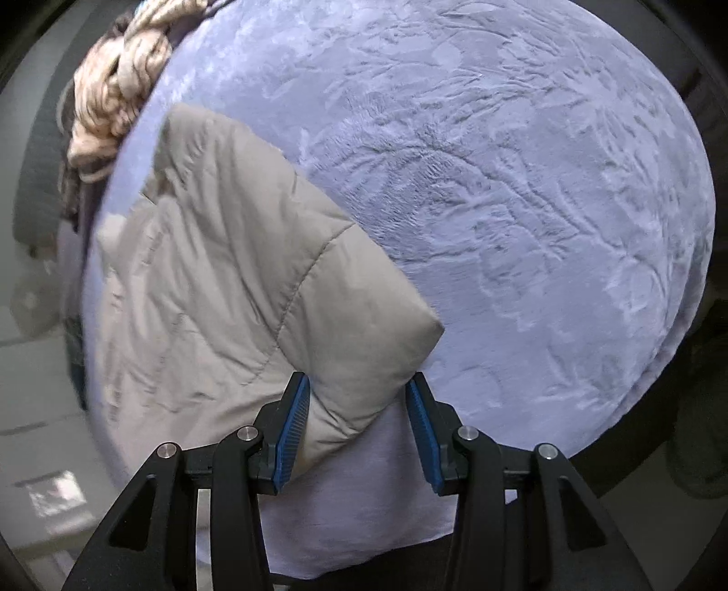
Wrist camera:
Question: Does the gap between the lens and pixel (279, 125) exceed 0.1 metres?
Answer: Yes.

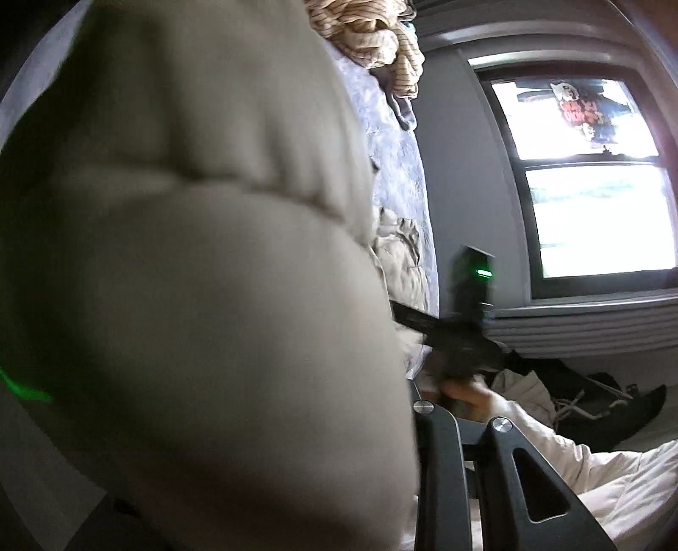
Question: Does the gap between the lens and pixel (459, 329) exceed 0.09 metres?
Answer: Yes.

